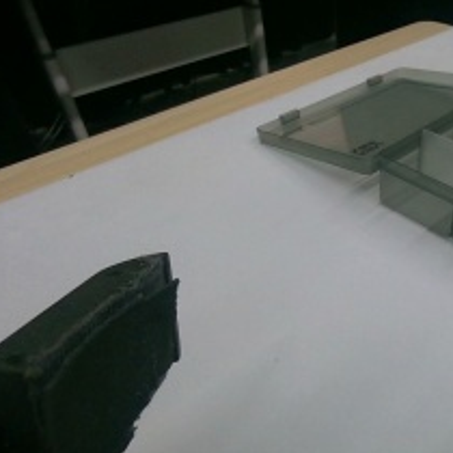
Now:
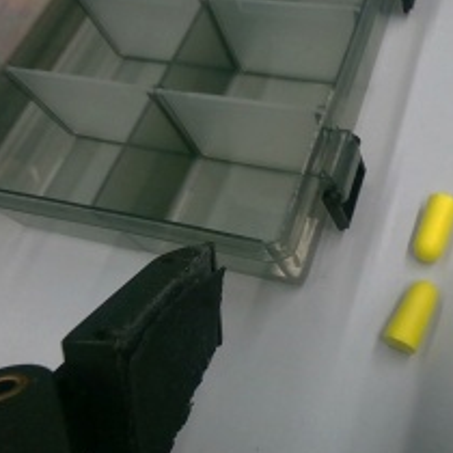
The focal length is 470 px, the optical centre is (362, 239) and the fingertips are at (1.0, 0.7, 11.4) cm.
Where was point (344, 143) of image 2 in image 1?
out of view
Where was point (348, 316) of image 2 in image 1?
out of view
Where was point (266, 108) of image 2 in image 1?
out of view
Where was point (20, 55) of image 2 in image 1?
[427, 127]
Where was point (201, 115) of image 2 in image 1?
out of view
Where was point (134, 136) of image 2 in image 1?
out of view
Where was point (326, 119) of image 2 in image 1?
out of view
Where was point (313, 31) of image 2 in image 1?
out of view
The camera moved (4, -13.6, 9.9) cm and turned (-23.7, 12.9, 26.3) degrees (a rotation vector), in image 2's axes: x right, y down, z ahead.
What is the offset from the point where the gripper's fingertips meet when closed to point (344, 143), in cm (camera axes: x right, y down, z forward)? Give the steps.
Same point in image 1: out of view, so can't triangulate
Depth by eye ≈ 15.9 cm
Right of the camera = (x - centre x) × depth / focal length = (344 - 362) × 15.9 / 470 = -0.6 cm
Down from the camera = (y - centre y) × depth / focal length = (143 - 239) × 15.9 / 470 = -3.2 cm
Offset = (right, down, depth) - fingertips = (-0.6, -3.2, 15.9) - (1.0, 0.7, 11.4) = (-1.6, -3.9, 4.5) cm
Between the fingers? no
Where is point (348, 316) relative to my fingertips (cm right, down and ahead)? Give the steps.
Same point in image 1: out of view, so can't triangulate
Depth by eye ≈ 17.2 cm
Right of the camera = (x - centre x) × depth / focal length = (348 - 362) × 17.2 / 470 = -0.5 cm
Down from the camera = (y - centre y) × depth / focal length = (316 - 239) × 17.2 / 470 = 2.8 cm
Offset = (right, down, depth) - fingertips = (-0.5, 2.8, 17.2) - (1.0, 0.7, 11.4) = (-1.5, 2.1, 5.8) cm
Between the fingers? no
